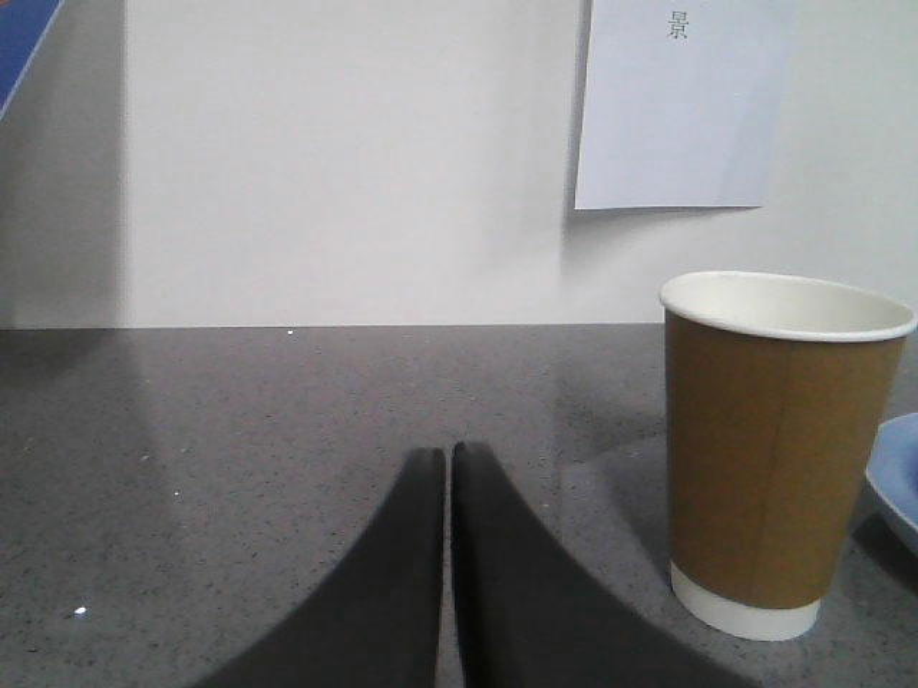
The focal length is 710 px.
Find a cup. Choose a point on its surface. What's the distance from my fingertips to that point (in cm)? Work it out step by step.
Where the fingertips would meet: pixel (444, 492), depth ~ 12.0 cm
Cup: pixel (775, 446), depth ~ 24.7 cm
Ahead = object depth - fingertip depth = 24.7 - 12.0 = 12.7 cm
Right of the fingertips ~ 11.5 cm
Down from the fingertips ~ 1.5 cm
Distance = sqrt(ahead**2 + right**2 + down**2) = sqrt(12.7**2 + 11.5**2 + 1.5**2) = 17.2 cm
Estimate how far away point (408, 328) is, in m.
0.655
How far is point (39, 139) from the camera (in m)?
0.593
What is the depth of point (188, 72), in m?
0.589
